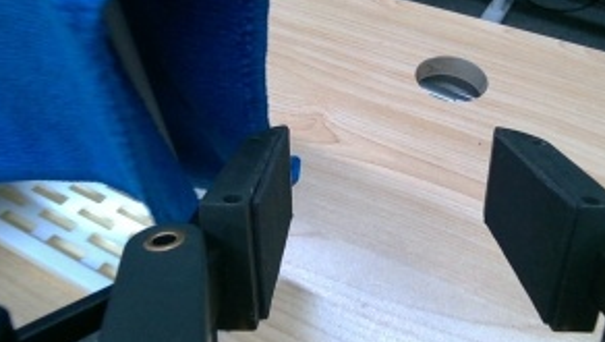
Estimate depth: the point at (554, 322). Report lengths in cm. about 7.8 cm
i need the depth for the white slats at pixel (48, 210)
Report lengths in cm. about 23.2 cm
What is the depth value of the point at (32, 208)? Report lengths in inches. about 9.2 in
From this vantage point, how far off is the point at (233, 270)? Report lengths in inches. about 3.1 in
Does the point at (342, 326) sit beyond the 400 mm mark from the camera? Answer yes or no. no
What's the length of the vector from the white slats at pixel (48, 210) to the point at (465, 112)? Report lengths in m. about 0.237 m
